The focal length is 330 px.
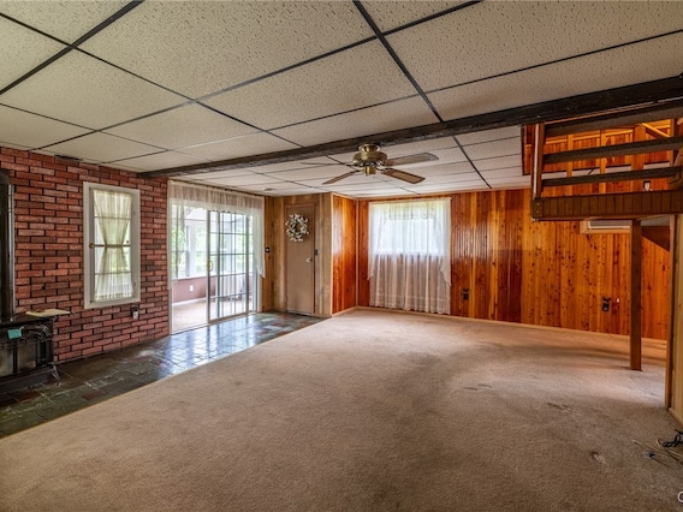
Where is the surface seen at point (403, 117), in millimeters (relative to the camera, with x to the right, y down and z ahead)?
(472, -1057, 2519)

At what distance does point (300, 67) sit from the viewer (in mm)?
1804

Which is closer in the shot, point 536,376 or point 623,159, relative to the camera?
point 536,376

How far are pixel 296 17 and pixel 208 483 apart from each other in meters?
2.45

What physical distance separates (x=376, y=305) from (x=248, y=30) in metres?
6.03

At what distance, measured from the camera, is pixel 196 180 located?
16.9 feet

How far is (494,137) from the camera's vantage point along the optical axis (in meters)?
2.94

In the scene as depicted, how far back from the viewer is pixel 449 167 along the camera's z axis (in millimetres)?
4086

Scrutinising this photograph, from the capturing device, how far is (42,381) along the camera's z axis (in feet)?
10.5

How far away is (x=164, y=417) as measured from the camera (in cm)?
263

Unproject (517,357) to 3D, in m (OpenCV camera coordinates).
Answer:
(2.18, 1.26, 4.09)

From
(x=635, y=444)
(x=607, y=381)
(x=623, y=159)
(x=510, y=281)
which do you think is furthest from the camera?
(x=510, y=281)

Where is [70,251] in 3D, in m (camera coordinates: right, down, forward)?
(-3.19, -0.05, 3.90)

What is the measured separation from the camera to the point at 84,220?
4016 mm

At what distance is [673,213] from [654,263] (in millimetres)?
2629

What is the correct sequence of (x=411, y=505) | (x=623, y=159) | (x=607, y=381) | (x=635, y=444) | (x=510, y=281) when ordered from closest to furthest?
1. (x=411, y=505)
2. (x=635, y=444)
3. (x=607, y=381)
4. (x=623, y=159)
5. (x=510, y=281)

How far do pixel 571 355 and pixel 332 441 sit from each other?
11.5 ft

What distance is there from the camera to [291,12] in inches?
53.5

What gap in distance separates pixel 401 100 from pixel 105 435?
10.3 ft

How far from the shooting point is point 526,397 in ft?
9.93

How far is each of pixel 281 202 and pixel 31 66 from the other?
5.05 metres

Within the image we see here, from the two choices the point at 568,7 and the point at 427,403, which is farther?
the point at 427,403
